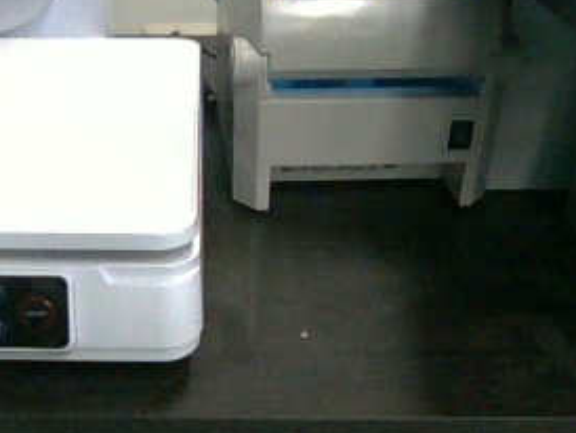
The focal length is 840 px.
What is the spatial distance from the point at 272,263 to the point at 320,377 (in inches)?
4.41

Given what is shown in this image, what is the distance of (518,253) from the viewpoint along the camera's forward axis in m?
0.56

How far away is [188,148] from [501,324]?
202mm

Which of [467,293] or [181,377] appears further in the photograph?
[467,293]

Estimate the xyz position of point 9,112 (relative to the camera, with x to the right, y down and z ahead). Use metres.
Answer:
(-0.168, -0.063, 0.493)

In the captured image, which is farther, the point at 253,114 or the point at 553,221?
the point at 553,221

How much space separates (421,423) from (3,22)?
1.532 ft

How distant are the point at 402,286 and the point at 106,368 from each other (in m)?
0.19

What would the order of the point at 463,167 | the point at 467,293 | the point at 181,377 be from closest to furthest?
the point at 181,377, the point at 467,293, the point at 463,167

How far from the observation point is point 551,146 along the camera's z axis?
0.61 m

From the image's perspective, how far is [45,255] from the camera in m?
0.38

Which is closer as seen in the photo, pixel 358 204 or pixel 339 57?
pixel 339 57

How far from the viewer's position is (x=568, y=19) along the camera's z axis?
448 mm

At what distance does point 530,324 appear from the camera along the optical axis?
1.625 feet

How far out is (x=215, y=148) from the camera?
664mm

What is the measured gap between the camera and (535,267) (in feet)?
1.80

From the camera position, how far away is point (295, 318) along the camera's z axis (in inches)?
19.04

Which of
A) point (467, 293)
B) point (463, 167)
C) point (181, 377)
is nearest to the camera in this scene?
point (181, 377)

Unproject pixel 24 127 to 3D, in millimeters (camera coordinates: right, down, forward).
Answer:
(-153, -52, 475)

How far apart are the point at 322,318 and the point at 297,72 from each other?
6.19 inches

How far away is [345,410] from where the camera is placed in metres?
0.42

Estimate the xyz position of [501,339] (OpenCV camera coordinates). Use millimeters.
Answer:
(115, 68, 481)

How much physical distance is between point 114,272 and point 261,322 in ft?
0.38
